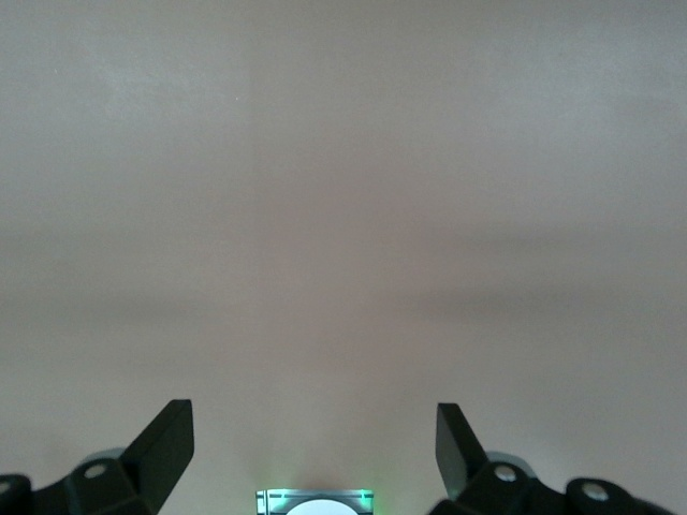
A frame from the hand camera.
- camera depth of the point at [478, 163]: 54.7 centimetres
- excess range of the point at [543, 313] relative to the point at [625, 50]: 9.8 centimetres
- depth at the point at [444, 278]: 59.1 centimetres
- the point at [264, 418] / the point at [218, 124] distance: 44.2 centimetres
- Euclidean the point at [444, 278]–the point at [543, 313]: 16.1 centimetres
- camera-to-point at [218, 124] distance: 52.5 centimetres
